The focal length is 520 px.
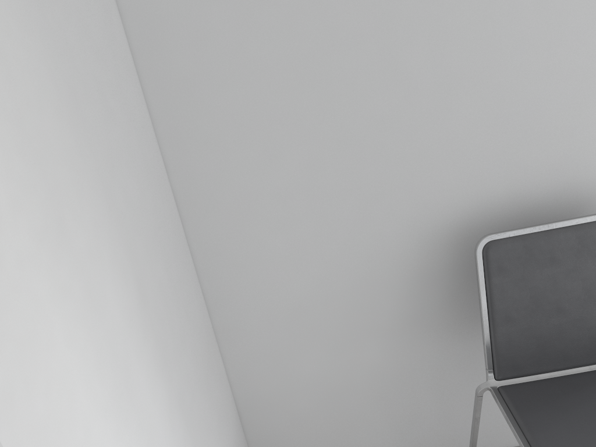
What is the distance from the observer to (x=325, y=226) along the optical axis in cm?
133

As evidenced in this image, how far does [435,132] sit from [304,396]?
2.76 feet

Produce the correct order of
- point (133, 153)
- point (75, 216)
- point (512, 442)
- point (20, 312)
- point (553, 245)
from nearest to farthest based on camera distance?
point (20, 312) < point (75, 216) < point (133, 153) < point (553, 245) < point (512, 442)

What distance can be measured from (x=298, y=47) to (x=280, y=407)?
3.34ft

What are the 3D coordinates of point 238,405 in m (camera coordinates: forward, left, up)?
(1.53, 0.18, -0.54)

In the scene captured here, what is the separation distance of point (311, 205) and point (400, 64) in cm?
39

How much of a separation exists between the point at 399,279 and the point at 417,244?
111 millimetres

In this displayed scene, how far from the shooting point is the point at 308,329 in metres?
1.44

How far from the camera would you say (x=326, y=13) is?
114 cm

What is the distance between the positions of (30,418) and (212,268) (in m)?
0.82

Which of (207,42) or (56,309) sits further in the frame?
(207,42)

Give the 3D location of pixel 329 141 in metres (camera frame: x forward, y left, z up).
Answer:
(1.25, -0.08, 0.19)

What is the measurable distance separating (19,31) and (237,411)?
3.92ft

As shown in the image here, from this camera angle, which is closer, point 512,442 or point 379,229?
point 379,229

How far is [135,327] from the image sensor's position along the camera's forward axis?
88 cm

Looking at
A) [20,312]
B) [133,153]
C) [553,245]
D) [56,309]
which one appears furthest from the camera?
[553,245]

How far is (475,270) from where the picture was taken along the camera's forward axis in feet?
4.56

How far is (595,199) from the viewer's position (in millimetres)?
1325

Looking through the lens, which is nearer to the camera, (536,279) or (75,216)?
(75,216)

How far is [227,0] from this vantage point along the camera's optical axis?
112cm

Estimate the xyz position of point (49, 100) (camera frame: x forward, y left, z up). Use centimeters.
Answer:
(73, 35, 17)

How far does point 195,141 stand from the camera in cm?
124

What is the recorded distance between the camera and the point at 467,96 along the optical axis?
1219mm
